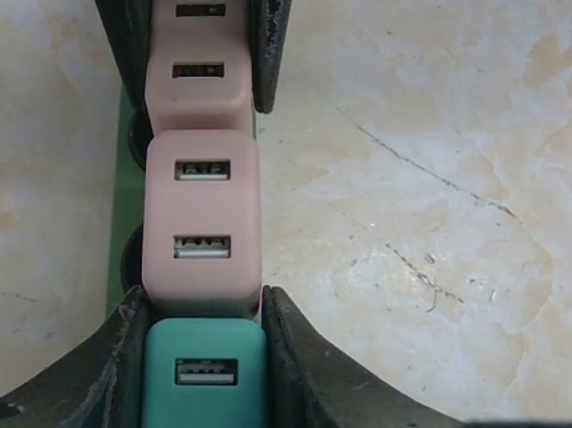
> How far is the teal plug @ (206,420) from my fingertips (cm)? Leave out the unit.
4.3
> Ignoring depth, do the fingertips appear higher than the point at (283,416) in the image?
yes
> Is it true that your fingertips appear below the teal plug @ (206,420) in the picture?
no
